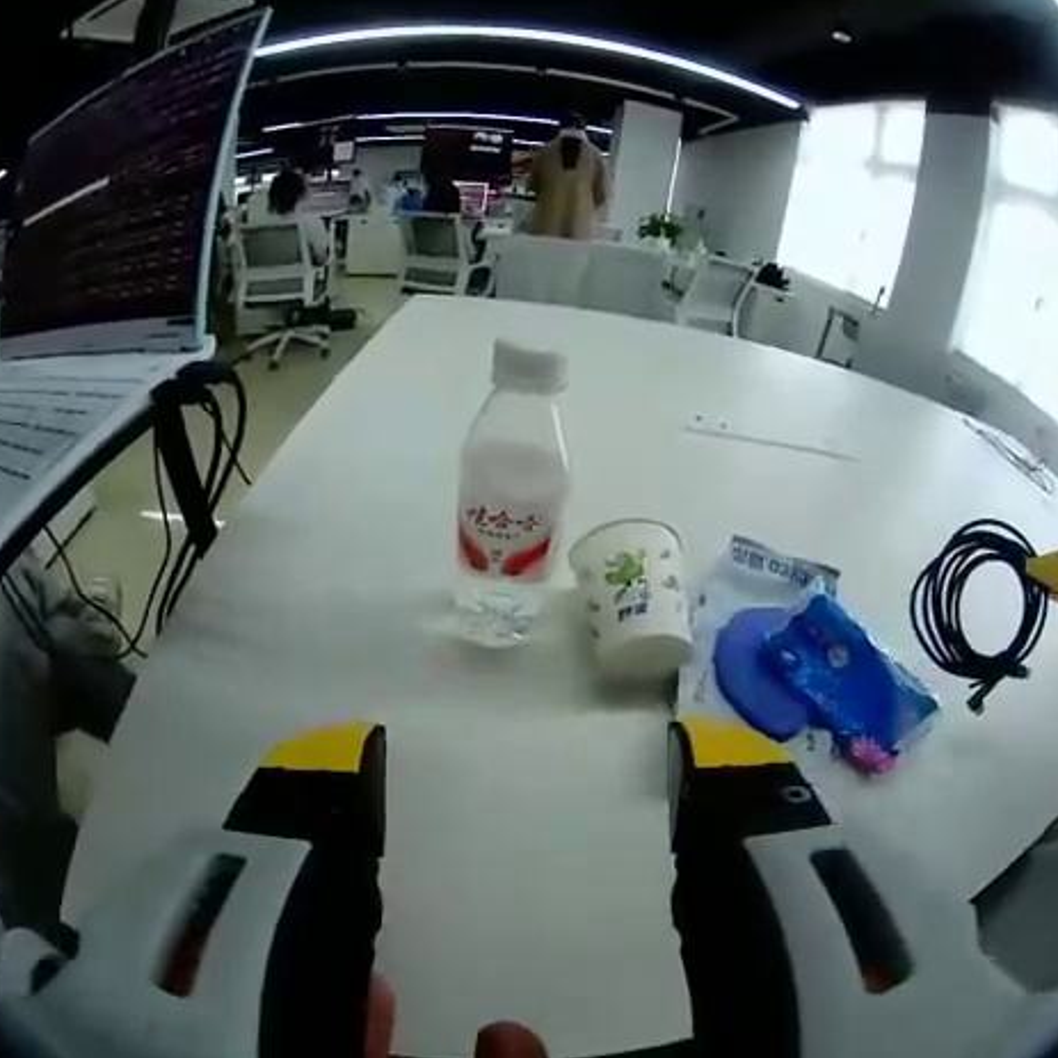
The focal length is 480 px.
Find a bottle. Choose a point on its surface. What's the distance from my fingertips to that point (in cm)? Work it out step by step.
Where the fingertips would meet: at (518, 703), depth ~ 12.4 cm
Bottle: at (510, 465), depth ~ 20.6 cm
Ahead = object depth - fingertip depth = 20.6 - 12.4 = 8.2 cm
Right of the fingertips ~ -0.5 cm
Down from the fingertips ~ -7.3 cm
Total distance = sqrt(ahead**2 + right**2 + down**2) = sqrt(8.2**2 + (-0.5)**2 + (-7.3)**2) = 11.0 cm
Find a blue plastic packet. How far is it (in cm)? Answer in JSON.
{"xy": [858, 691], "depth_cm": 24.4}
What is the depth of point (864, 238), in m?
2.580
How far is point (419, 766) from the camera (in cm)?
21.1
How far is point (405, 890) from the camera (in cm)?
15.9
